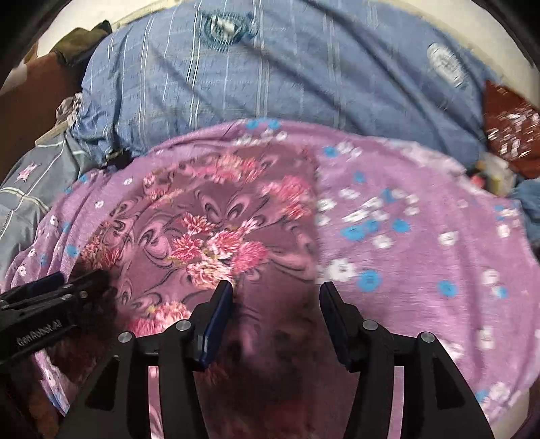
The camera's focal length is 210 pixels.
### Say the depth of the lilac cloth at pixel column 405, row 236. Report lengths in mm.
185

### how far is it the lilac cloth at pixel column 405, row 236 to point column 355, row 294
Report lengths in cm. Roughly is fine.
9

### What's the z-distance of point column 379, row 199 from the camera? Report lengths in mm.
233

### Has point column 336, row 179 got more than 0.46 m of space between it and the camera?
no

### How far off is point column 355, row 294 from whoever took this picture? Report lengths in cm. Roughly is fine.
15

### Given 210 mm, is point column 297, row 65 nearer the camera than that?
no

